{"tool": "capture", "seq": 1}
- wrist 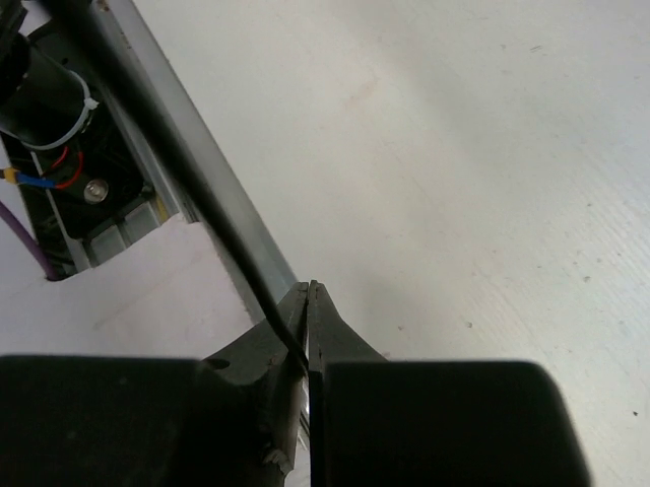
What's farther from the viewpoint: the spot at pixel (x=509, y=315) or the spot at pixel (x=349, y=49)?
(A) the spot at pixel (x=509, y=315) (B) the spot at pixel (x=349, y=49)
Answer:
B
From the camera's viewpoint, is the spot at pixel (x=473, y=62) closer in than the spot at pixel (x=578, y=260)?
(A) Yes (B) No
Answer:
B
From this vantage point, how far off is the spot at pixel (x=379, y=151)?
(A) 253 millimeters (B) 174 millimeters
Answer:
A
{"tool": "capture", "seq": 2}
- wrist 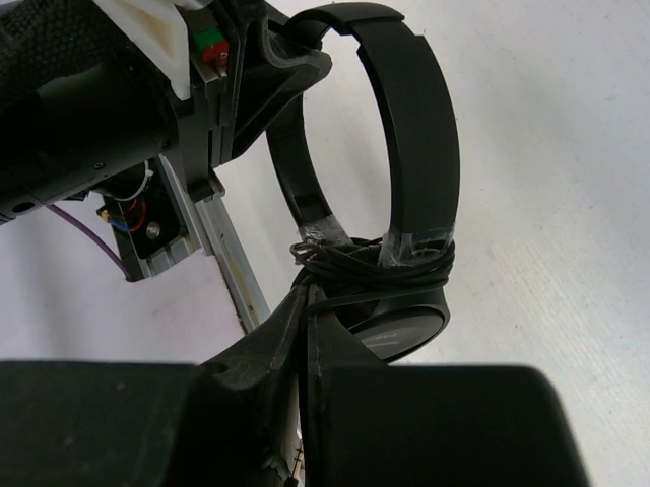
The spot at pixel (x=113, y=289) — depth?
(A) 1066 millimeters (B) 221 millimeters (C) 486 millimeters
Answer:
C
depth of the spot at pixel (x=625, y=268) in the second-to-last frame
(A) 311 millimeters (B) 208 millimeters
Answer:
B
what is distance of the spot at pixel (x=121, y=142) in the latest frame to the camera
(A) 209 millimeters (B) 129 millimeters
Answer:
B
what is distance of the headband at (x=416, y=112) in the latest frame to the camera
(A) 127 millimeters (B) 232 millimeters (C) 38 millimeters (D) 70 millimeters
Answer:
A
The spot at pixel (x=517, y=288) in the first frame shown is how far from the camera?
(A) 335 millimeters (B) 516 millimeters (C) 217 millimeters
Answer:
C
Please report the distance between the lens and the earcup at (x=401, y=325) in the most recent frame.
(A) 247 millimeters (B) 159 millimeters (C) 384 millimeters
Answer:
B
